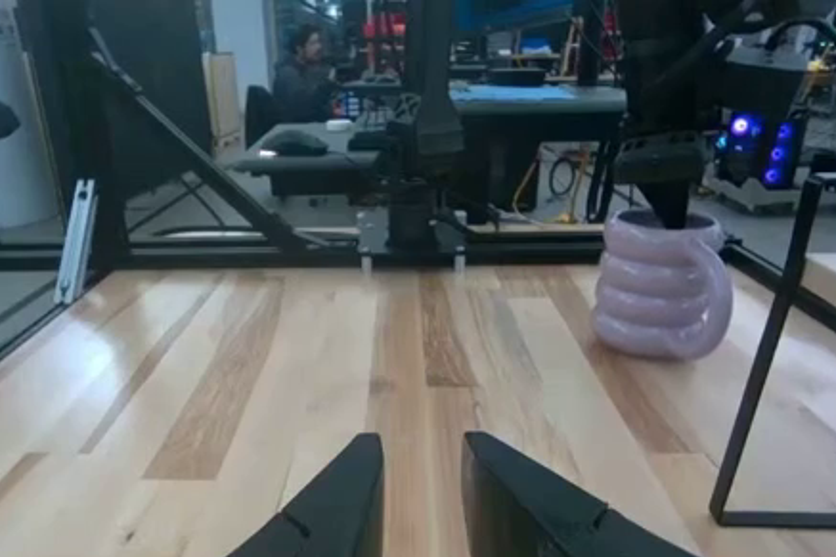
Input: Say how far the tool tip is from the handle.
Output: 0.446 meters
